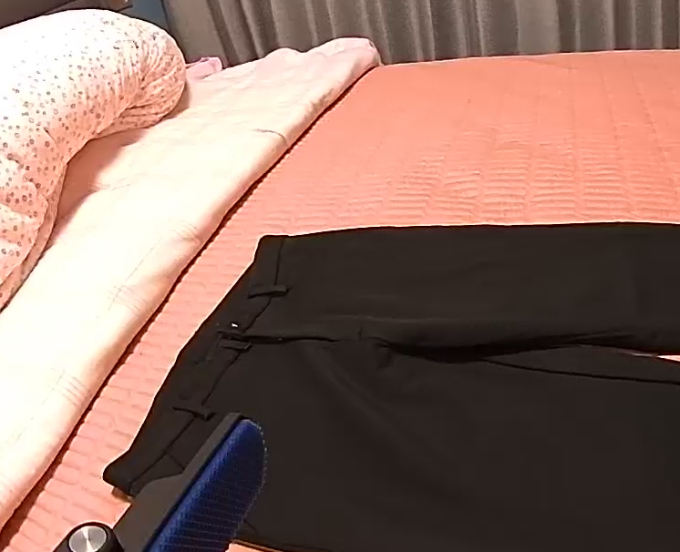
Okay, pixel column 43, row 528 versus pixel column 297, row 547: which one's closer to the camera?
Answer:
Pixel column 297, row 547.
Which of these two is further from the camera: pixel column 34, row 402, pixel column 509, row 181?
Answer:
Pixel column 509, row 181.
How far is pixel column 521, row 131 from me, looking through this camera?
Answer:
848 mm.
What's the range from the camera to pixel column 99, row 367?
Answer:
590 mm.
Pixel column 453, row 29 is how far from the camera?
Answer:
1653 mm.
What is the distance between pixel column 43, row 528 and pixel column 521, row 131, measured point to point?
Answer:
846 mm.
